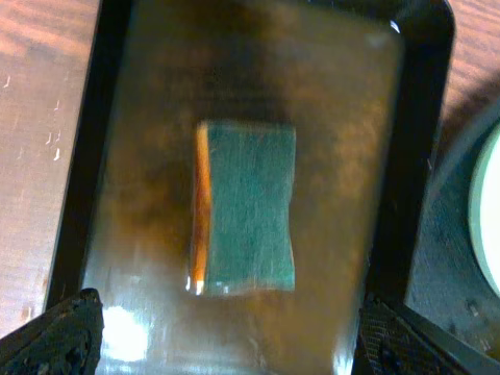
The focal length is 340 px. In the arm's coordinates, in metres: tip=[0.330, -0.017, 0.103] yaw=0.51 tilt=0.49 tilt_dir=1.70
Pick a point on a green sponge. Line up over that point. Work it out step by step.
Green sponge: pixel (245, 157)
Where the gripper would land: (199, 252)
Error right in the image ≈ 0.022 m
Error up in the image ≈ 0.050 m
Image right, in the arm's axes = (cos(yaw), sin(yaw)) = (cos(0.51), sin(0.51)) = (0.873, 0.488)
Image up, in the arm's axes = (-sin(yaw), cos(yaw)) = (-0.488, 0.873)
Move = error right × image right + error up × image up = 0.022 × (0.873, 0.488) + 0.050 × (-0.488, 0.873) = (-0.005, 0.054) m
Target = tip + move = (0.330, -0.017) + (-0.005, 0.054) = (0.325, 0.037) m
Length of the move = √((-0.005)² + 0.054²) = 0.054 m
Lined up already (within 0.02 m)? 0.054 ≥ 0.02, so no
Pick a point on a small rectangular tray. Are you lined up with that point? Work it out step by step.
Small rectangular tray: pixel (328, 67)
Where the gripper would land: (199, 252)
Error right in the image ≈ 0.082 m
Error up in the image ≈ 0.112 m
Image right, in the arm's axes = (cos(yaw), sin(yaw)) = (cos(0.51), sin(0.51)) = (0.873, 0.488)
Image up, in the arm's axes = (-sin(yaw), cos(yaw)) = (-0.488, 0.873)
Move = error right × image right + error up × image up = 0.082 × (0.873, 0.488) + 0.112 × (-0.488, 0.873) = (0.017, 0.138) m
Target = tip + move = (0.330, -0.017) + (0.017, 0.138) = (0.347, 0.121) m
Length of the move = √(0.017² + 0.138²) = 0.139 m
Lined up (within 0.02 m)? 0.139 ≥ 0.02, so no
